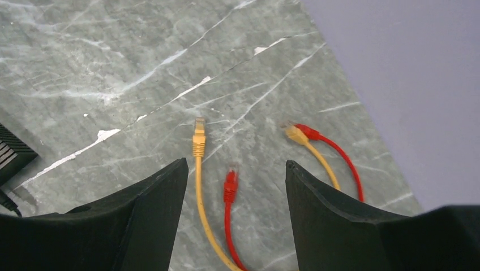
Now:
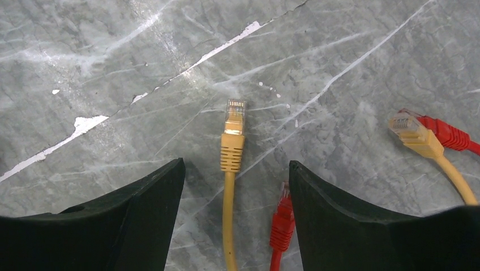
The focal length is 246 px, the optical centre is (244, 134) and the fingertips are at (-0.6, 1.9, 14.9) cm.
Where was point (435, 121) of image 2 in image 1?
[302, 126]
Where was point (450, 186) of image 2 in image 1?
[317, 161]
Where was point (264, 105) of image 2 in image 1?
[215, 121]
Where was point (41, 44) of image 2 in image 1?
[78, 86]
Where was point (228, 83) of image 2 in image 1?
[194, 109]
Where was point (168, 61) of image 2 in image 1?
[159, 97]
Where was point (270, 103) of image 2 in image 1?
[218, 119]
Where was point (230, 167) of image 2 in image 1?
[198, 154]
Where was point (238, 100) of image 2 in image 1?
[200, 117]
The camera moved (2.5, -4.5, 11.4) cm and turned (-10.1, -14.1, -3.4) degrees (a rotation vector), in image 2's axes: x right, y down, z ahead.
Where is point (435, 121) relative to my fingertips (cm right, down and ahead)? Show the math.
Same point in image 1: (302, 126)
Lens distortion: small
Without the rotation = (302, 126) rotated by (10.1, 14.1, 3.4) degrees = (375, 85)
Shift in x = 375 - 435 = -60 px
Pixels from centre = 375 - 244 = 131 px
Depth = (focal length × move right - pixels from centre × move ahead) / shift = (246 × 2.5 - 131 × 11.4) / (-60) = (615 - 1493.4) / (-60) = -878.4 / (-60) = 14.6 cm
Right of the camera = (x - centre x) × depth / focal length = (435 - 244) × 14.6 / 246 = 11.3 cm
Down from the camera = (y - centre y) × depth / focal length = (121 - 134) × 14.6 / 246 = -0.8 cm
Offset = (right, down, depth) - fingertips = (11.3, -0.8, 14.6) - (-0.6, 1.9, 14.9) = (11.9, -2.7, -0.3) cm
Between the fingers? no
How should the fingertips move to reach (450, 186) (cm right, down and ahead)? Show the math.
Same point in image 1: (317, 161)
Lens distortion: small
Without the rotation = (317, 161) rotated by (10.1, 14.1, 3.4) degrees = (388, 125)
Shift in x = 388 - 450 = -62 px
Pixels from centre = 388 - 244 = 144 px
Depth = (focal length × move right - pixels from centre × move ahead) / shift = (246 × 2.5 - 144 × 11.4) / (-62) = (615 - 1641.6) / (-62) = -1026.6 / (-62) = 16.6 cm
Right of the camera ≈ 14.1 cm
Down from the camera ≈ 3.6 cm
Offset = (right, down, depth) - fingertips = (14.1, 3.6, 16.6) - (-0.6, 1.9, 14.9) = (14.7, 1.7, 1.7) cm
Between the fingers? no
